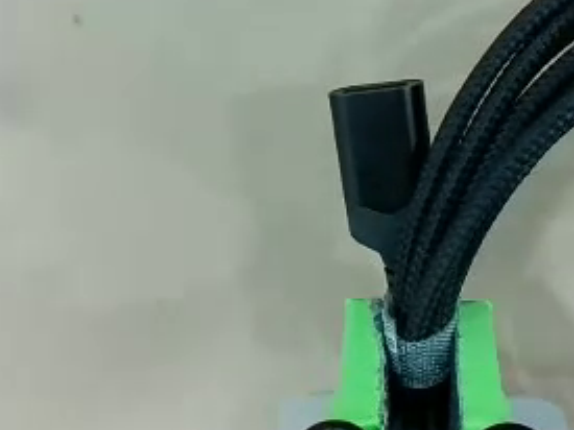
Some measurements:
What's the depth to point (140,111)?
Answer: 191 millimeters
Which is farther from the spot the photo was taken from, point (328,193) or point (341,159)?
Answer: Point (328,193)
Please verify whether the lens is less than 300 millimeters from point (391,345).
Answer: Yes
